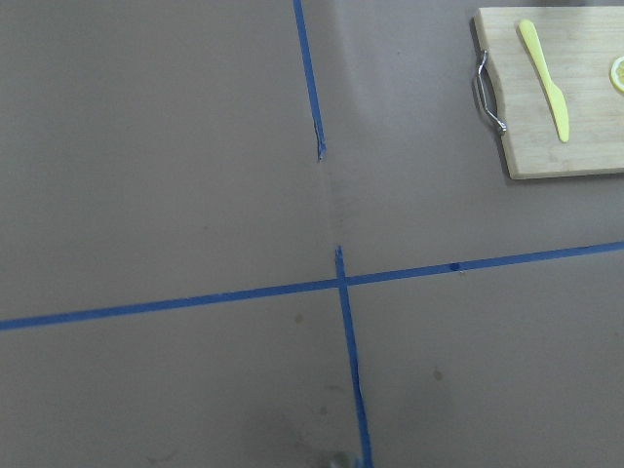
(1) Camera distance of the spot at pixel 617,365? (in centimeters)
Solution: It's about 51.9cm away.
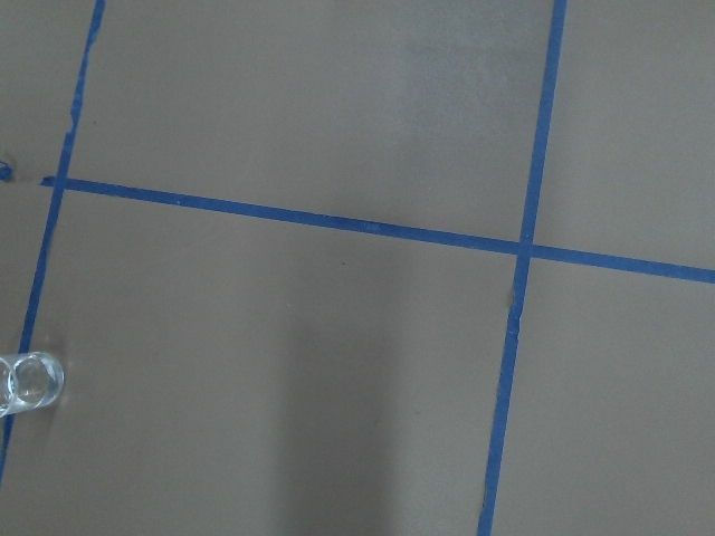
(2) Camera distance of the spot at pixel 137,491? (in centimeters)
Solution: It's about 42.1cm away.
